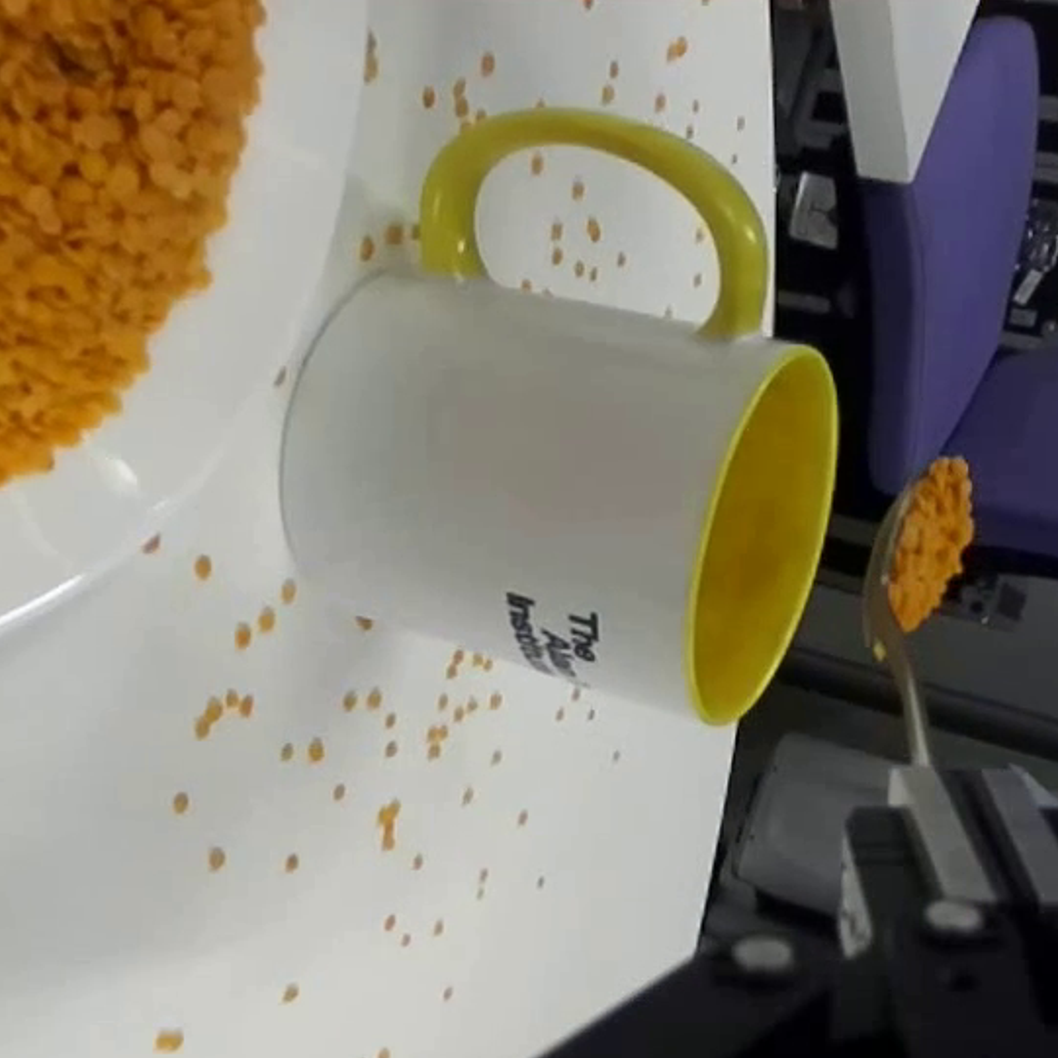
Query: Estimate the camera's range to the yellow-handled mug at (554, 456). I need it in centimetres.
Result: It's roughly 25.4 centimetres from the lens.
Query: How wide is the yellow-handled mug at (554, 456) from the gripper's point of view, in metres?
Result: 0.114 metres or so.
